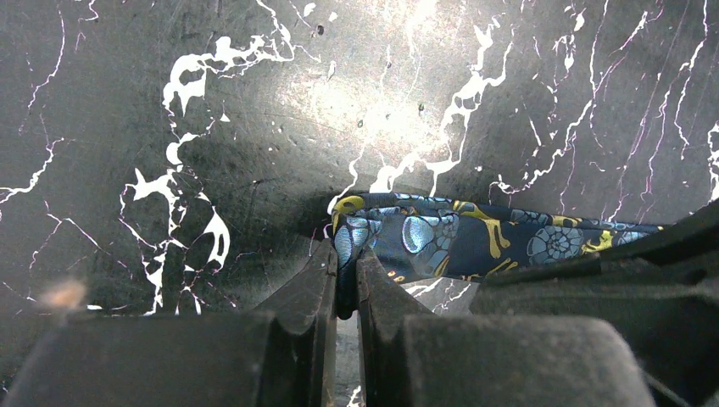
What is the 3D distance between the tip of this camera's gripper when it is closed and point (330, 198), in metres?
0.047

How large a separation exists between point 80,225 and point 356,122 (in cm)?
13.7

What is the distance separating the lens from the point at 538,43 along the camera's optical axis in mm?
203

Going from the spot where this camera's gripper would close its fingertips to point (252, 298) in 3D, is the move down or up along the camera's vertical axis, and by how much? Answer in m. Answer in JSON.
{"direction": "down", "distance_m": 0.030}

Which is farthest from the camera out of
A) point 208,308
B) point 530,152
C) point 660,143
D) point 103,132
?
point 660,143

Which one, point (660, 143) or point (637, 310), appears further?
point (660, 143)

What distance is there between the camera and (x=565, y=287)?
15.7cm

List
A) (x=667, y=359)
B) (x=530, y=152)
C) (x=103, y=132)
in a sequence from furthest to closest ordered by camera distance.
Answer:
(x=530, y=152) → (x=103, y=132) → (x=667, y=359)

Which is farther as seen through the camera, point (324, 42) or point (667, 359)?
point (324, 42)

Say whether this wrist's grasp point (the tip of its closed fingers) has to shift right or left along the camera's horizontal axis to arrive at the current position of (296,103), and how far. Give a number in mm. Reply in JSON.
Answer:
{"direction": "left", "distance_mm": 25}

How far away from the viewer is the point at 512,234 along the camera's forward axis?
205mm

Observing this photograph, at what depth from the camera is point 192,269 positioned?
0.180m

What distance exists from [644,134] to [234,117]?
25.0cm

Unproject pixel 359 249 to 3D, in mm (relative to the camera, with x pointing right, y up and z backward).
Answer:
(3, -16, -134)

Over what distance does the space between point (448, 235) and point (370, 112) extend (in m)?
0.073

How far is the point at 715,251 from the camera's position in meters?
0.133

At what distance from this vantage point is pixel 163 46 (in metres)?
0.160

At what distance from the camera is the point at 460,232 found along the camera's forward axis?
188 millimetres

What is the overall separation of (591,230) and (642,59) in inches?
4.30

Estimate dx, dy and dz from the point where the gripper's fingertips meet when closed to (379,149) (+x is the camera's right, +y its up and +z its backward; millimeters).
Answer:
(16, 48, -42)

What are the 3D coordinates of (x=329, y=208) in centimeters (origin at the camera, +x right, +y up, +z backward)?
(-1.2, -0.1, -19.1)

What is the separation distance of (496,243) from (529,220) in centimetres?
3.0

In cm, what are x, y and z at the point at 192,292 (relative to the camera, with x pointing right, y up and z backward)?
(-8.0, -4.3, -18.2)

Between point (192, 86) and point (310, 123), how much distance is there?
0.056 m

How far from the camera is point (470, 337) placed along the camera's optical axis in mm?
32

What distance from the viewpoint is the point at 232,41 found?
0.166 metres

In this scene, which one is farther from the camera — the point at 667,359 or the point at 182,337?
the point at 667,359
